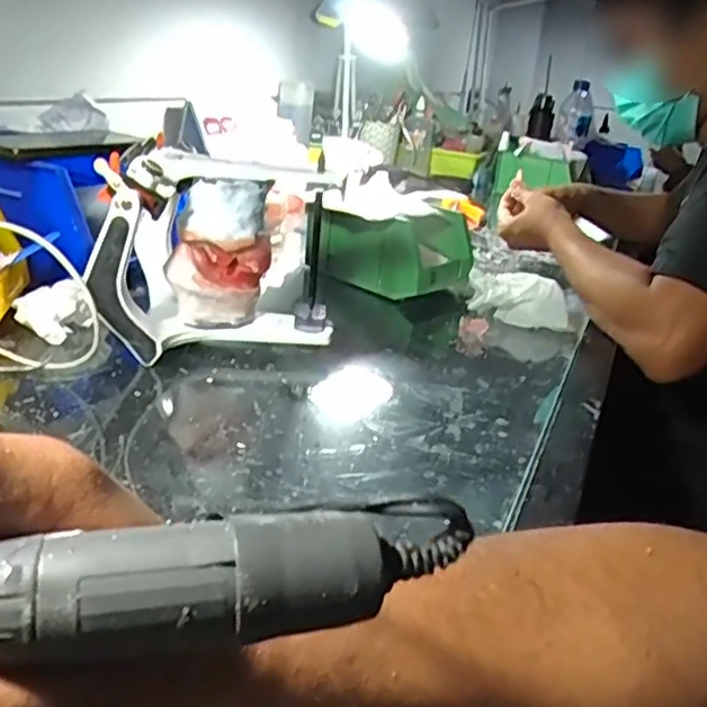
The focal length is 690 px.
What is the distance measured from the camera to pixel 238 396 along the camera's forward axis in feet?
1.657

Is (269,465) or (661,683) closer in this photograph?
(661,683)

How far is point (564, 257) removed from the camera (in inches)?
32.86

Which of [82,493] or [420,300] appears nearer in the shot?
[82,493]

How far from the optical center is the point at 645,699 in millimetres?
242

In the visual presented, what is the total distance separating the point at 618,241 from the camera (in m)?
1.119

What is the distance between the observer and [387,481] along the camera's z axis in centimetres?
42.0

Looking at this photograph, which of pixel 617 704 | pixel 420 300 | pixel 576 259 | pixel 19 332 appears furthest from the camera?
pixel 576 259

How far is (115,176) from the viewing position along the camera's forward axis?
466 millimetres

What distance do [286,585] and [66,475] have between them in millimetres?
57

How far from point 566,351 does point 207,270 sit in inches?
14.64

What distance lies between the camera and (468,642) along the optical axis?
0.755 ft

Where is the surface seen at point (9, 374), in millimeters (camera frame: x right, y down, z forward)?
(-248, 15, 500)

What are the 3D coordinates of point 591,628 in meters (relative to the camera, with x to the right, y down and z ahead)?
(0.085, 0.098, 0.246)

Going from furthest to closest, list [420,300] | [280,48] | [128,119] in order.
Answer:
[280,48], [128,119], [420,300]

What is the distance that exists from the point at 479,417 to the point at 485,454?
0.176 feet

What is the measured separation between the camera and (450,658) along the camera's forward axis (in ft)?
0.738

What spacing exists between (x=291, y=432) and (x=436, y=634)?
24.5 cm

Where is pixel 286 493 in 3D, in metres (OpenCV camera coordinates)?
(-0.039, 0.081, 0.398)

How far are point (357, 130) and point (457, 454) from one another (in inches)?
47.53

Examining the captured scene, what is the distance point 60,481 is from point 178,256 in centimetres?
38.8

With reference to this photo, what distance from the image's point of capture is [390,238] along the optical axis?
0.739 m

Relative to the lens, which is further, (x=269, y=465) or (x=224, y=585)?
(x=269, y=465)
